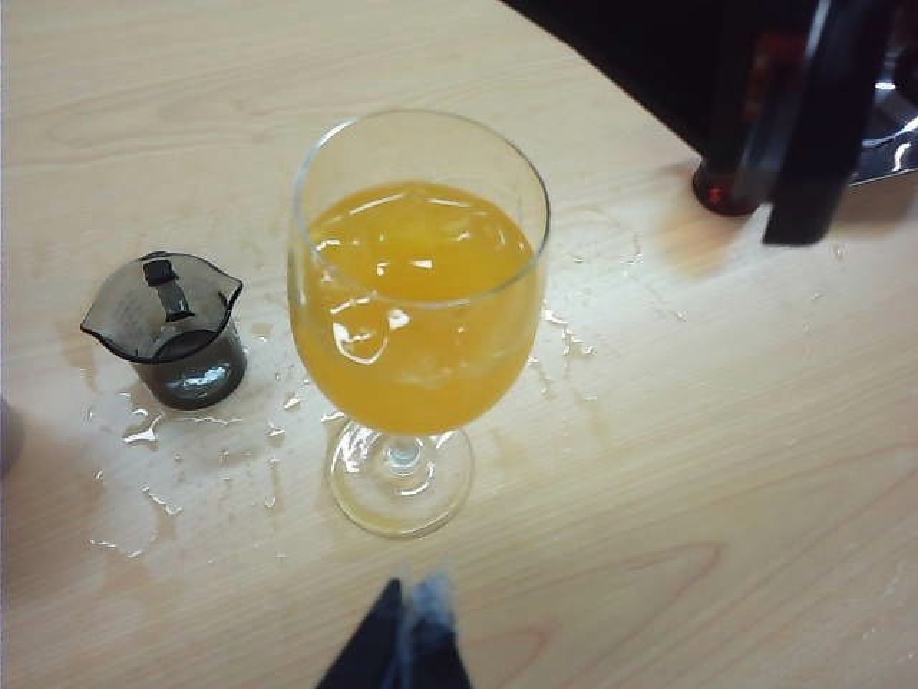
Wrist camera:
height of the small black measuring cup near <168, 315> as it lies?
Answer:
6.1 centimeters
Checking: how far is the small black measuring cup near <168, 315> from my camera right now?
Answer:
34.1 centimeters
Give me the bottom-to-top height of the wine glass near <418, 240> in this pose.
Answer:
19.6 centimeters
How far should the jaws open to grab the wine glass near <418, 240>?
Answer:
7.0 centimeters
